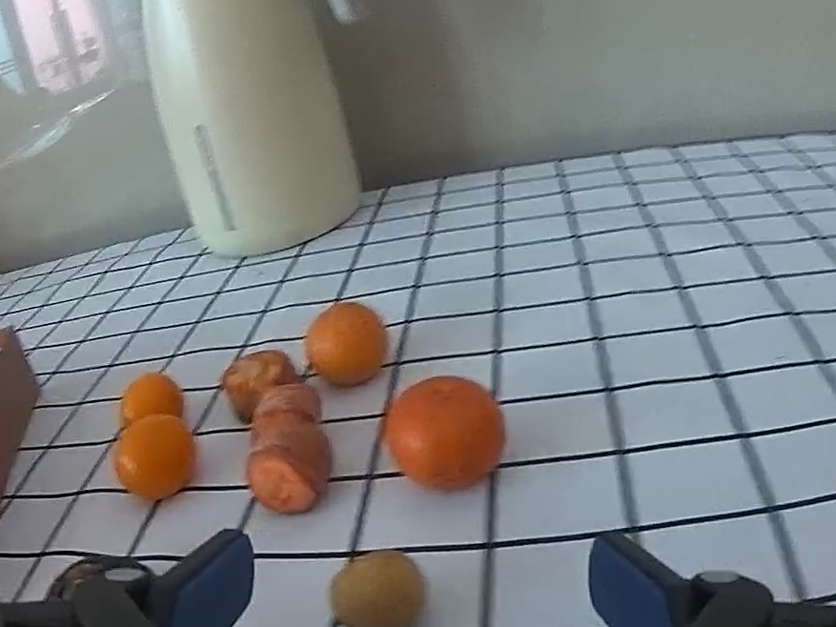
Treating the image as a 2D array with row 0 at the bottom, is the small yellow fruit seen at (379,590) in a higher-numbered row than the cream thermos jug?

no

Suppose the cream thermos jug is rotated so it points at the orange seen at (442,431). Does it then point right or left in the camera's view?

right

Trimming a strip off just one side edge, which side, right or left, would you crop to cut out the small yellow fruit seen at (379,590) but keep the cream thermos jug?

right

